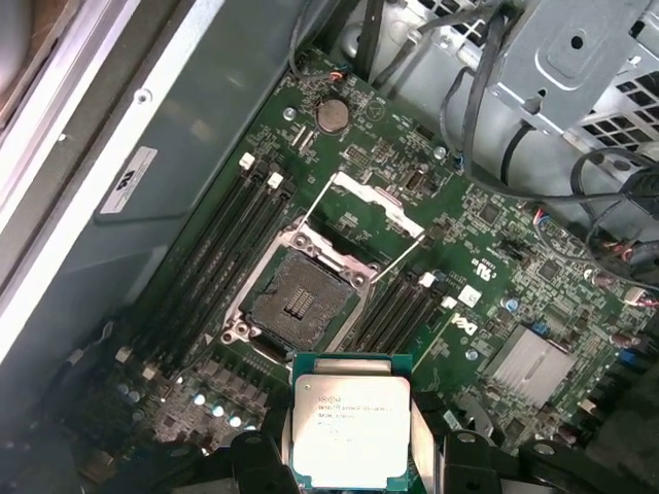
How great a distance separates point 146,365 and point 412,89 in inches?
10.11

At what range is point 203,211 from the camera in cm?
26.9

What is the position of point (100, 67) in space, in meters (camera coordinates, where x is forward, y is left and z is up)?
(0.115, 0.065, 0.053)

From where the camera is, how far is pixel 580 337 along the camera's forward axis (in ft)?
0.953

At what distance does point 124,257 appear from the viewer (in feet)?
0.691

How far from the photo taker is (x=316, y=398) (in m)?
0.145

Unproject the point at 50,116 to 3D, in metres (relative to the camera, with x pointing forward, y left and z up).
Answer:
(0.282, 0.195, 0.095)

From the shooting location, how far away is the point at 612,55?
7.32 inches

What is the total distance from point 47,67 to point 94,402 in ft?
0.770

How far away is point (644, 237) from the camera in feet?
0.943

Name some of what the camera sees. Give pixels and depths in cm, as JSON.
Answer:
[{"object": "open socket", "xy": [299, 301], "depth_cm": 27.7}, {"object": "board", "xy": [514, 232], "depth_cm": 27.9}, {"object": "cpu", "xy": [353, 427], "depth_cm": 14.6}]

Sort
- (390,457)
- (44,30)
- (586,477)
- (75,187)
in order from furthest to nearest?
(44,30)
(390,457)
(75,187)
(586,477)

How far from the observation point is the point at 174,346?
279mm

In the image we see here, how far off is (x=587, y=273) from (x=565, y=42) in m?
0.167

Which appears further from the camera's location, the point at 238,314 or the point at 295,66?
the point at 238,314

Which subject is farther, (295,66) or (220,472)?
(295,66)

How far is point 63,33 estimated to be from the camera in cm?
27.2

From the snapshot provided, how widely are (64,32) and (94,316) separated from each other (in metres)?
0.195
